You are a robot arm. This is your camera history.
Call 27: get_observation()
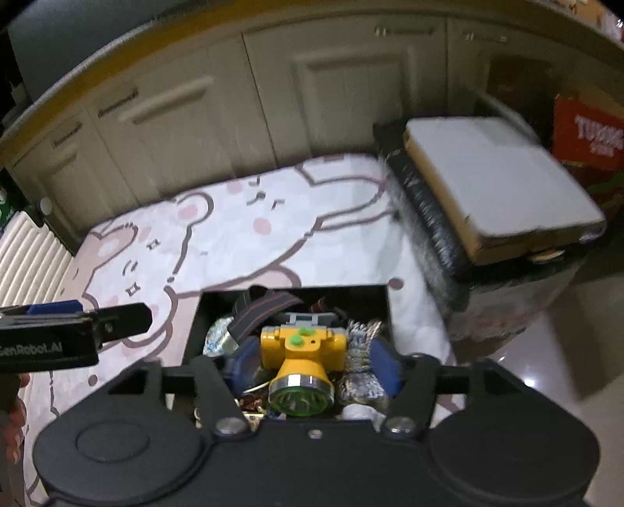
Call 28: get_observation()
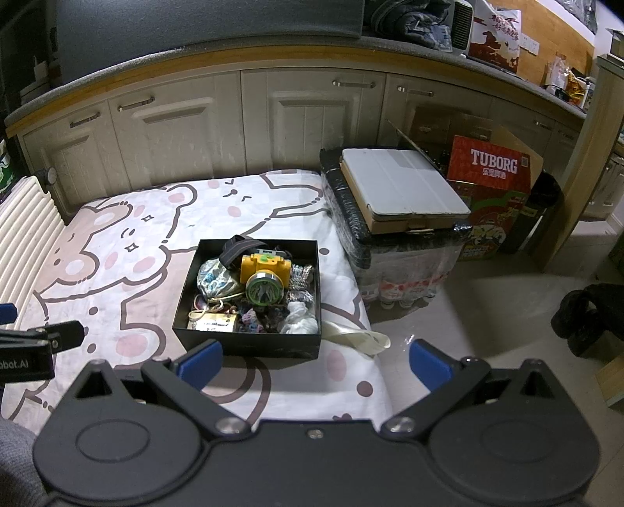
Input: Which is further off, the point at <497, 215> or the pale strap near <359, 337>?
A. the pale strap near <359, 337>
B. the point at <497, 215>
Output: B.
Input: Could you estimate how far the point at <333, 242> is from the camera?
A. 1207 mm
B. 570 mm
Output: B.
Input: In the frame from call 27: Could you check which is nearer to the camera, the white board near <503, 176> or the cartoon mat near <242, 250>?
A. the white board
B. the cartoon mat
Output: A.
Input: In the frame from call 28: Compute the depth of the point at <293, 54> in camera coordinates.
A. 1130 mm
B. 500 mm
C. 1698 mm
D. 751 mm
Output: B.
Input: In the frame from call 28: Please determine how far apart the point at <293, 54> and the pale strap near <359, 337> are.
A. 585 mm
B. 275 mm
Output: A.
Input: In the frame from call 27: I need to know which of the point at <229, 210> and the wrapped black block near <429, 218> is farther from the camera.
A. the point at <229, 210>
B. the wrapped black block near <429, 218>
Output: A.
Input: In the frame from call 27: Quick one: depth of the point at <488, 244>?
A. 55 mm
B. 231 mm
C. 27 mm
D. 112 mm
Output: B.
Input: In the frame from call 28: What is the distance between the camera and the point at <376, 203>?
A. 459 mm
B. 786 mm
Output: A.
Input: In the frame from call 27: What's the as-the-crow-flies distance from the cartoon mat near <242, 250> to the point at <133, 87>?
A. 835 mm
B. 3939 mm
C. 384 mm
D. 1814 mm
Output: C.
